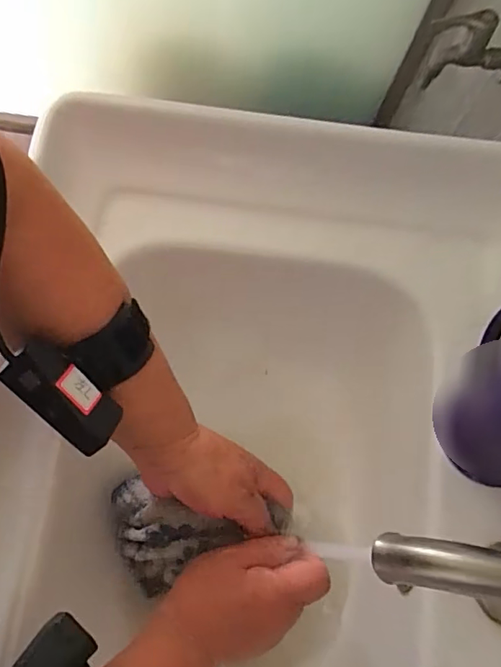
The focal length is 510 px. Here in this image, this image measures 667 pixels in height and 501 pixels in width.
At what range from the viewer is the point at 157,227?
46.6 centimetres

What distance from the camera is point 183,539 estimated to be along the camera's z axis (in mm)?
362

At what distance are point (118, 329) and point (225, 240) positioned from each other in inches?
7.67

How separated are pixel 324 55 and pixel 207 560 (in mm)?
1317

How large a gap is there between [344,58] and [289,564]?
1.330 m

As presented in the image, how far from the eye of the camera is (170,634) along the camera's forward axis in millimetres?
291

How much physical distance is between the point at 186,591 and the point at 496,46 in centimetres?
75.1

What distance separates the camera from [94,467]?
1.271 ft

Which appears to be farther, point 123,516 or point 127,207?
point 127,207

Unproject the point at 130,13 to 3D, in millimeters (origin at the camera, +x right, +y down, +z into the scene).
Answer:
(-292, -717, 1268)

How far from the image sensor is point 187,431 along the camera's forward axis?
1.097 ft

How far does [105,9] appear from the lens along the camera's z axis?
1.274 m

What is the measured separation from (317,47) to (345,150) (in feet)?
3.355

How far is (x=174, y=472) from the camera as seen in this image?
324 mm

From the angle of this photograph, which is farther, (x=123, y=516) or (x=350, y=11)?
(x=350, y=11)

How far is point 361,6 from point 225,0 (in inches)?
11.37

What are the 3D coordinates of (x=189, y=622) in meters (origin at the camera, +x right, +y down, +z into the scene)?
(-0.039, 0.187, 0.297)

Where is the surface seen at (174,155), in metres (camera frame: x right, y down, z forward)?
(-0.068, -0.143, 0.447)

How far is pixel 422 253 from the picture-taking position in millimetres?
473

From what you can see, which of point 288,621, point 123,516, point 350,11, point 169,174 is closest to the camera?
point 288,621

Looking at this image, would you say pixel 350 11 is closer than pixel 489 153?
No

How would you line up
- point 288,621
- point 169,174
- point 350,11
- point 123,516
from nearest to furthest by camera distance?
1. point 288,621
2. point 123,516
3. point 169,174
4. point 350,11

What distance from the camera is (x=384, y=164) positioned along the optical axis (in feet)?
1.526
